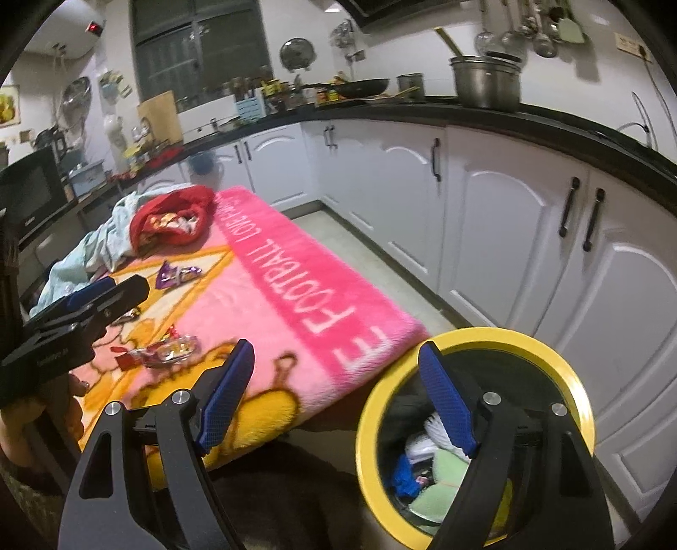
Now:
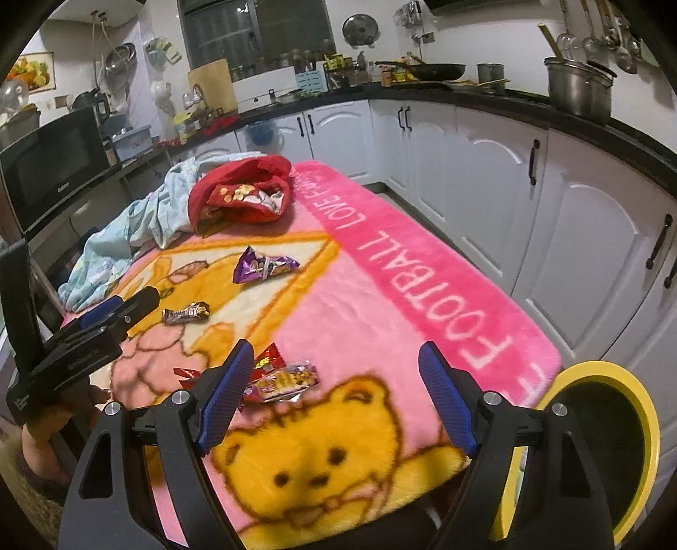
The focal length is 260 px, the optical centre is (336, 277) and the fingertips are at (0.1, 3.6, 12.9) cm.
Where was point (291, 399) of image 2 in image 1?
[181, 361]
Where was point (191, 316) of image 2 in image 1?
[127, 317]
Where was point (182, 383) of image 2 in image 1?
[118, 361]
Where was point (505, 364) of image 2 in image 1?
[343, 328]
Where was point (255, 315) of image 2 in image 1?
[168, 310]
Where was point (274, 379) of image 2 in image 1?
[169, 347]
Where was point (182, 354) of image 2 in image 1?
[120, 344]
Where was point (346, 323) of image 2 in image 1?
[225, 308]
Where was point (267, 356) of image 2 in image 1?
[168, 333]
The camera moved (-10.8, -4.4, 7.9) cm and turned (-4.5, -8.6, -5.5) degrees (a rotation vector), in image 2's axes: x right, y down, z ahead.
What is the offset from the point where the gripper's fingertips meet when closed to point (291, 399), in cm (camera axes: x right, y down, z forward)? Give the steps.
In image 1: (181, 361)
Lens distortion: large, but it mostly cancels out here
Corrected for the turn = (181, 361) rotated by (4.5, 8.6, 5.5) degrees = (227, 322)
Disparity in y = 322 - 399 = -77 px
Pixels from centre = 322 - 277 = 45 px
Depth = (focal length · move down - pixels from centre · move ahead) / disparity = (260 · (-4.4) - 45 · 7.9) / (-77) = (-1144 - 355.5) / (-77) = -1499.5 / (-77) = 19.5 cm
Right of the camera ≈ -3.7 cm
Down from the camera ≈ 10.0 cm
Offset = (right, down, depth) - fingertips = (-3.7, 10.0, 19.5) - (0.1, 3.6, 12.9) = (-3.8, 6.4, 6.6) cm
If I closed now, would that point be between the fingertips? no
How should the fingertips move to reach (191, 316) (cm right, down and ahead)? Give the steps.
In image 1: (127, 317)
Lens distortion: large, but it mostly cancels out here
Corrected for the turn = (127, 317) rotated by (4.5, 8.6, 5.5) degrees = (184, 277)
Disparity in y = 277 - 316 = -39 px
Pixels from centre = 277 - 277 = 0 px
Depth = (focal length · move down - pixels from centre · move ahead) / disparity = (260 · (-4.4) - 0 · 7.9) / (-39) = (-1144 - 0) / (-39) = -1144 / (-39) = 29.3 cm
Right of the camera ≈ -18.6 cm
Down from the camera ≈ 4.9 cm
Offset = (right, down, depth) - fingertips = (-18.6, 4.9, 29.3) - (0.1, 3.6, 12.9) = (-18.7, 1.3, 16.4) cm
If I closed now, would that point be between the fingertips? no
